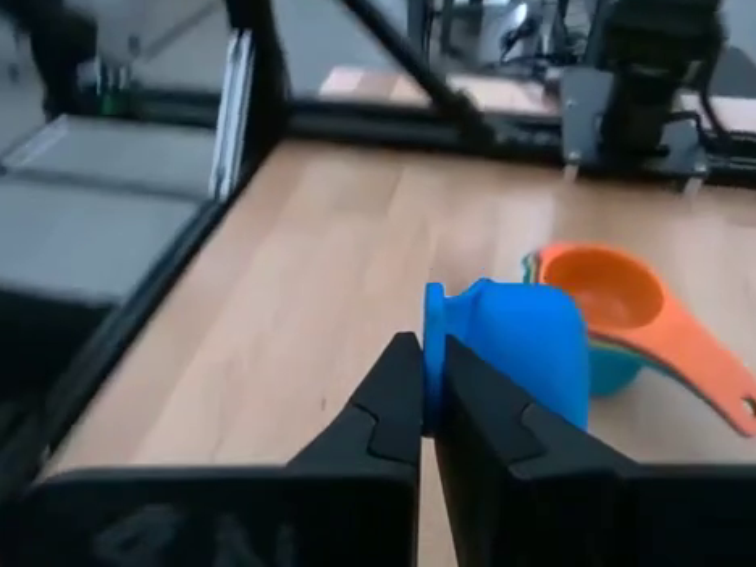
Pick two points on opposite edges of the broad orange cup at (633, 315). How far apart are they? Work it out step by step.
True size ≈ 14.0 cm
Edge pixels: (562, 244), (752, 435)
Size in pixels = √((752 − 562)² + (435 − 244)²) = 269 px
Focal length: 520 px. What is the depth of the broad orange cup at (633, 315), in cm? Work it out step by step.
Depth = focal length × true size / size in pixels = 520 × 14.0 / 269 = 27.1 cm
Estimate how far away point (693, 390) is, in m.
0.263
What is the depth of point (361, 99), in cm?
56.7
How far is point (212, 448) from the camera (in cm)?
30.2
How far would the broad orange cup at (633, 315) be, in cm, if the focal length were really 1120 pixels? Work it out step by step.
Depth = focal length × true size / size in pixels = 1120 × 14.0 / 269 = 58.3 cm
